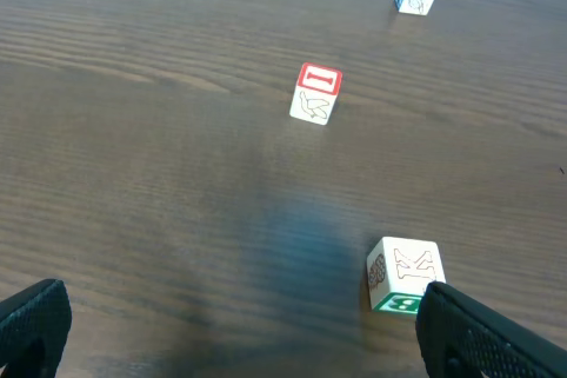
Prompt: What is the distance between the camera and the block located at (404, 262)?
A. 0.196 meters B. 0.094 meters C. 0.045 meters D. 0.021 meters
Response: A. 0.196 meters

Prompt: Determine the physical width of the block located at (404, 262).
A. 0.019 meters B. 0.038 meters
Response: B. 0.038 meters

